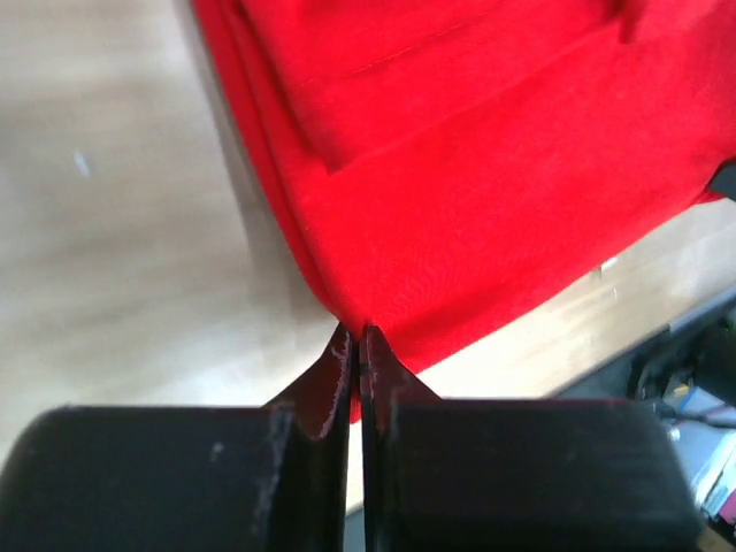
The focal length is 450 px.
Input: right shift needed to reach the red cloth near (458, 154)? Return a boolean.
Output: True
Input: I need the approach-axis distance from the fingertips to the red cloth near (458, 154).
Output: ~54 millimeters
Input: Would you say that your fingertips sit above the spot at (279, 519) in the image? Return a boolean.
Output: True
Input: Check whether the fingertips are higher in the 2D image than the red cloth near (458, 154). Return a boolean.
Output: False
